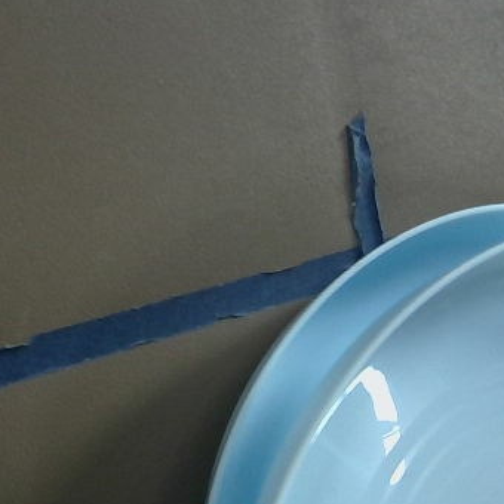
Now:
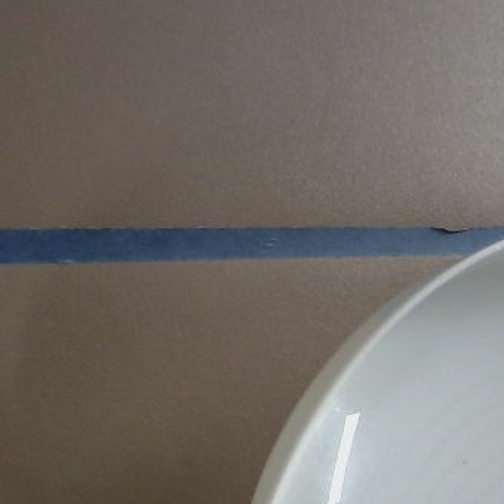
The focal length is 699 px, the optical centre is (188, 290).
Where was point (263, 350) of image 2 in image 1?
out of view
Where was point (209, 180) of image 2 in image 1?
out of view
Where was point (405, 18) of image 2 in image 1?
out of view
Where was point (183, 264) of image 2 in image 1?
out of view
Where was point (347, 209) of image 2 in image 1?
out of view
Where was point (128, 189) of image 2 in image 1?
out of view
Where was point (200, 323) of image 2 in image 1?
out of view
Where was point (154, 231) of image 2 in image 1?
out of view
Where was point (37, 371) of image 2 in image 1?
out of view
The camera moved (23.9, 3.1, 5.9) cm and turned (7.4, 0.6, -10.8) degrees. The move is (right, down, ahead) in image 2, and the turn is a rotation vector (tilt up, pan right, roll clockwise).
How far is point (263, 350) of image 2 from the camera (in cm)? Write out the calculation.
Same point in image 1: out of view, so can't triangulate
Depth ≈ 21.6 cm
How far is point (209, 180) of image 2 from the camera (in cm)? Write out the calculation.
Same point in image 1: out of view, so can't triangulate
Depth ≈ 21.1 cm
